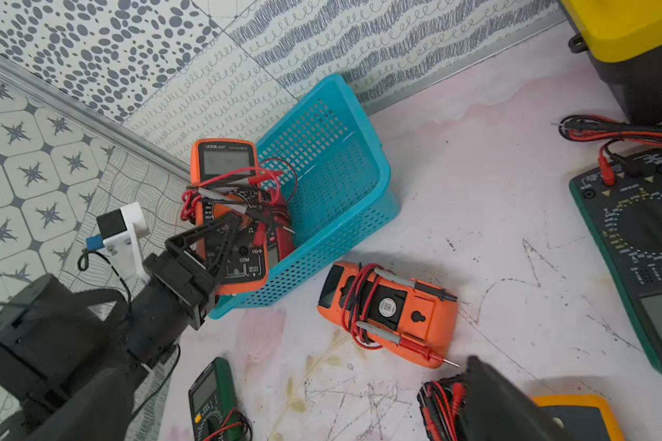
To center the yellow multimeter at (583, 413) on the gripper's axis, what sideways and vertical motion is required, in cm? A rough figure will do. 23 centimetres right and 19 centimetres down should do it.
Is the orange multimeter at (219, 157) on the gripper's right or left side? Hmm, left.
Tell me whether the jaws would still fall short of the orange multimeter at (219, 157) once pushed 24 centimetres along their axis. Yes
